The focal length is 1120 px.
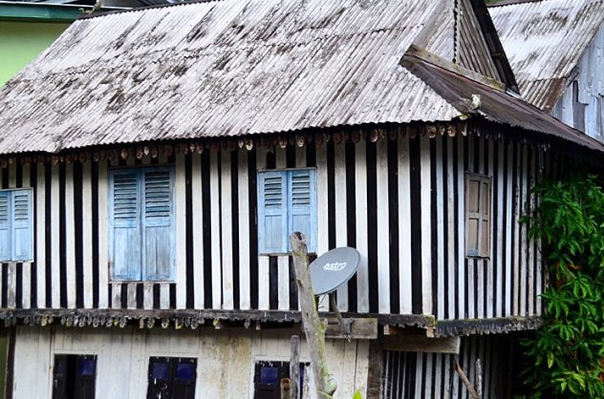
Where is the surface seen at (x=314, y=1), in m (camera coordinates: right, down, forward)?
(0.20, -3.07, 17.32)

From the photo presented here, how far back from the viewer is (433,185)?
13.3 m

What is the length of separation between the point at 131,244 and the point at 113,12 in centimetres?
620

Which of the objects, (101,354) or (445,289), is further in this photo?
(101,354)

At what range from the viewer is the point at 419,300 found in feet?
43.3

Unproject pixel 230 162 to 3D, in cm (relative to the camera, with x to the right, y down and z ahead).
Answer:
(-93, -48, 1453)

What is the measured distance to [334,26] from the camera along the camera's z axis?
640 inches

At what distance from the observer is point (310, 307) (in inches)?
347

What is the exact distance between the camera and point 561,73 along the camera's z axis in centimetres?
2112

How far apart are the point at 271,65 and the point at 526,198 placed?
4.03 m

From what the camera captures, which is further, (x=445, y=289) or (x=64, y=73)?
(x=64, y=73)

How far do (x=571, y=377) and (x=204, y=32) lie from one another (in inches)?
299

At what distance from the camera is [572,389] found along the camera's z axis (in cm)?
1533

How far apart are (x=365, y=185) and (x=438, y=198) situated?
889 mm

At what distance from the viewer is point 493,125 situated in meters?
13.0

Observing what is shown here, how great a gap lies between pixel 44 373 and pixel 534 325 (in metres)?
7.16

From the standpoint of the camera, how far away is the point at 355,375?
13.8 meters

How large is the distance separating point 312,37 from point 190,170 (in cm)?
284

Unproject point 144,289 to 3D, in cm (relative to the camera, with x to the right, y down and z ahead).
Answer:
(-214, 123, 1511)

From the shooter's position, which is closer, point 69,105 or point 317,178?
point 317,178

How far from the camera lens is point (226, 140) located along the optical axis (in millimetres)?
13854
